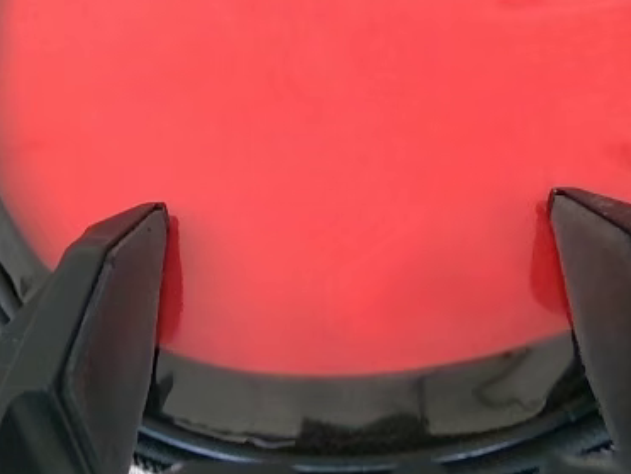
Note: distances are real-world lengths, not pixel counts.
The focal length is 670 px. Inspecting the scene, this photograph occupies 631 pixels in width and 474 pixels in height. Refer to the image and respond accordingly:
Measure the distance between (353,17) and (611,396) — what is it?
0.305 ft

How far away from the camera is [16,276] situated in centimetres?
12.5

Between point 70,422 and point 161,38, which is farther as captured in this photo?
point 161,38

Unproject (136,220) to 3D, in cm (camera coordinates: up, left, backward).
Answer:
(0.3, 3.1, -11.5)

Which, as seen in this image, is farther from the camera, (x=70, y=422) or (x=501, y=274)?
(x=501, y=274)

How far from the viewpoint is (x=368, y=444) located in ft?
0.38

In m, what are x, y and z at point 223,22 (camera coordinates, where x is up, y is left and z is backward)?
(0.048, 0.021, -0.147)

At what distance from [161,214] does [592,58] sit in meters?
0.10

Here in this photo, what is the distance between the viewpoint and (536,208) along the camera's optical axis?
0.13 metres

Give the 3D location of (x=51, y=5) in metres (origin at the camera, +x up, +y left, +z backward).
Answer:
(0.053, 0.061, -0.149)

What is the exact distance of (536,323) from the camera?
122mm

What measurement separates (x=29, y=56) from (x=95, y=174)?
0.03 meters

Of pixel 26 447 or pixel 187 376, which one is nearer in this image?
pixel 26 447

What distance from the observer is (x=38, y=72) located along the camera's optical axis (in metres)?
0.14

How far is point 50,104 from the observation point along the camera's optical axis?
5.55 inches

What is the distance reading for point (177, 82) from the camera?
0.14m

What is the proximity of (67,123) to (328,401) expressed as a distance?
7.9 centimetres

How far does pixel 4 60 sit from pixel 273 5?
6.1cm

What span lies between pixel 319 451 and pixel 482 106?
75 millimetres

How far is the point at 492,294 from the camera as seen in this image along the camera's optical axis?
0.12 metres

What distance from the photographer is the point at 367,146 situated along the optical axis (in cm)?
13.5
